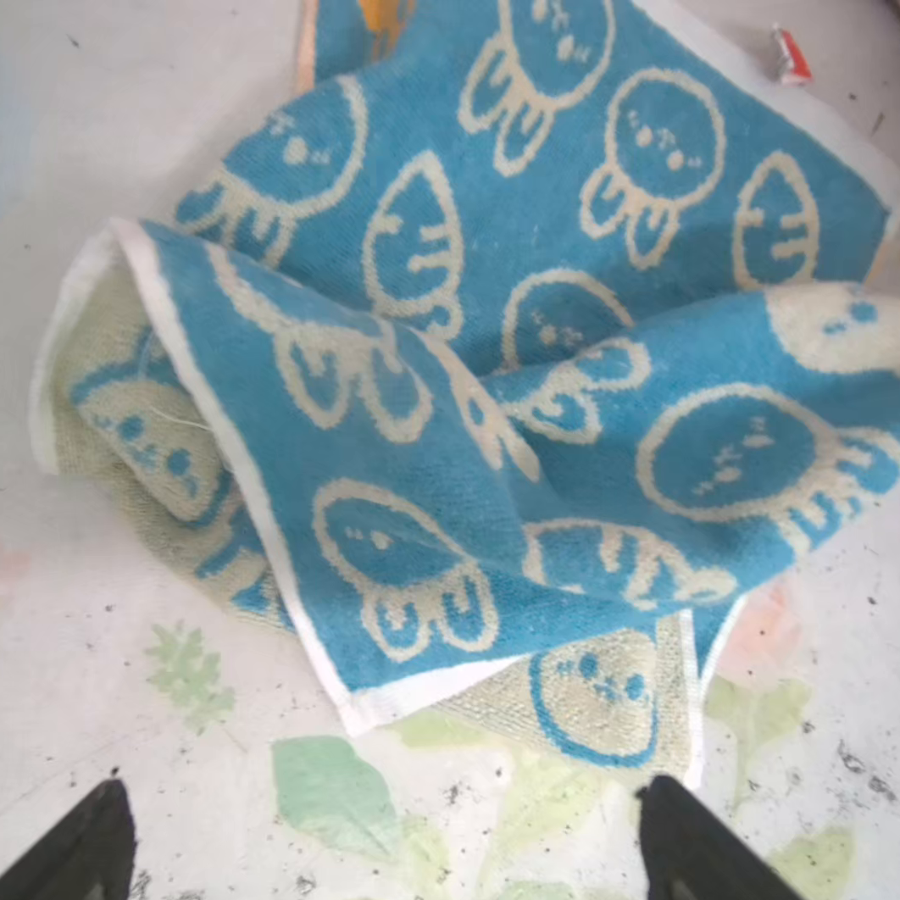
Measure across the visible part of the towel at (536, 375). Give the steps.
True size ≈ 19.5 cm
Opposite edges: (258, 131), (767, 579)
Size in pixels = sqrt((767 - 258)^2 + (579 - 131)^2) = 678 px
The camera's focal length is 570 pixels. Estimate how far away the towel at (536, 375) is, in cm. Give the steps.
Depth = focal length * true size / size in pixels = 570 * 19.5 / 678 = 16.4 cm
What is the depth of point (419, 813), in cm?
19.3
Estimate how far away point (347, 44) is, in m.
0.20
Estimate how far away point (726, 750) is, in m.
0.21
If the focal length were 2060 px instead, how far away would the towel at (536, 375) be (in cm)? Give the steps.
Depth = focal length * true size / size in pixels = 2060 * 19.5 / 678 = 59.2 cm
